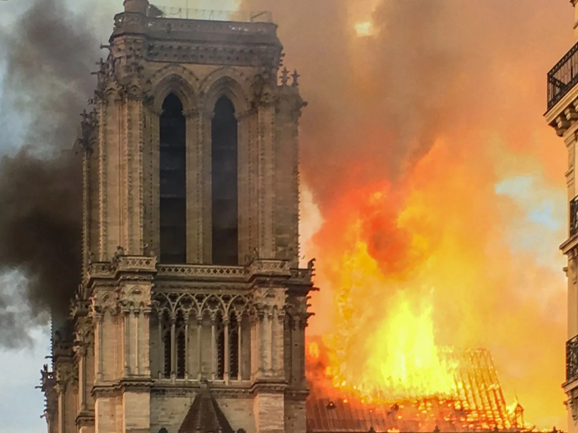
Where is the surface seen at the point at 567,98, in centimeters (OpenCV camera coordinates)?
(735, -312, 6595)

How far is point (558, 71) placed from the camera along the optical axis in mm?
69512

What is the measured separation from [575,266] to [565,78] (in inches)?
248

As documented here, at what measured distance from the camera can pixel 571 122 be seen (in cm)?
6645

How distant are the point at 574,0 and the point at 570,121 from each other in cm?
391

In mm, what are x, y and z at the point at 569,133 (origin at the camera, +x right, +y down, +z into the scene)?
(7505, -2225, 66825)

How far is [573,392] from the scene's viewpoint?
6445cm

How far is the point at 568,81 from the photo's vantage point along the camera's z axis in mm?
68450

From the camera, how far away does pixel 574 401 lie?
64.6 metres

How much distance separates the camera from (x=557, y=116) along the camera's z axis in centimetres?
6707

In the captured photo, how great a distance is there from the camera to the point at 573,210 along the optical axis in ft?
215

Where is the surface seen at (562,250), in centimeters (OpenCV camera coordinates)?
(729, 90, 6664)

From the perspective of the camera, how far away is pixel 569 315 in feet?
218

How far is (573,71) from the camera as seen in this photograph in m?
66.9
